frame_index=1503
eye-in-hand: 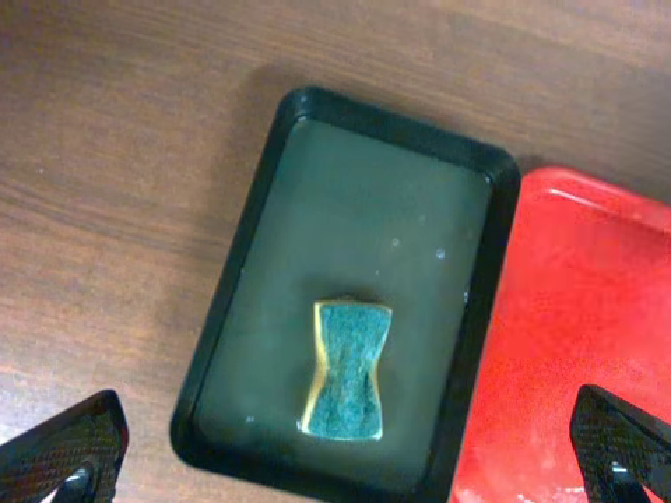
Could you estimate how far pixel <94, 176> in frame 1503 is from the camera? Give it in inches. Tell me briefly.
Roughly 13.6 in.
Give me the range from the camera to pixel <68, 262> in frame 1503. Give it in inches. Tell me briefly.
Roughly 13.1 in.
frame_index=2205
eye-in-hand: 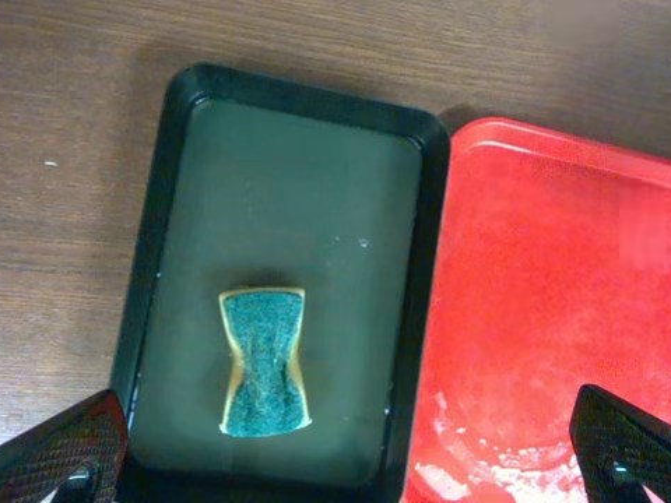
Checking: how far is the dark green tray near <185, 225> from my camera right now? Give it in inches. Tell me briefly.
Around 12.4 in.
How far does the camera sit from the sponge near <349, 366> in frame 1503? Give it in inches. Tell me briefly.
Depth: 12.3 in.
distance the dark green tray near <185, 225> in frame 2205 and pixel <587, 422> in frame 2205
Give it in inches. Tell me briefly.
Just about 11.0 in.
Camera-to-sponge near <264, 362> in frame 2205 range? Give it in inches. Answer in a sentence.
I'd say 11.4 in.
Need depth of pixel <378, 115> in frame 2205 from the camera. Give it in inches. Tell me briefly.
13.0 in or so.
